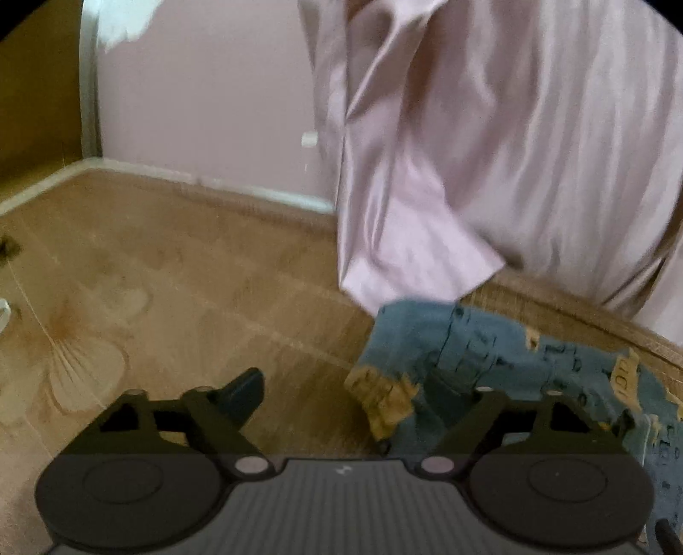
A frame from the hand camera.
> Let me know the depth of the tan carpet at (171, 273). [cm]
28.6 centimetres
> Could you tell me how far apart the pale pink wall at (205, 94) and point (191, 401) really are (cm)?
45.9 centimetres
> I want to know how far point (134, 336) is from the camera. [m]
0.227 metres
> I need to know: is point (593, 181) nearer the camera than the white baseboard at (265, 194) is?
Yes
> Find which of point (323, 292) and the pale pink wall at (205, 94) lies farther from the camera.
The pale pink wall at (205, 94)
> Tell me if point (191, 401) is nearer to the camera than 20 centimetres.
Yes
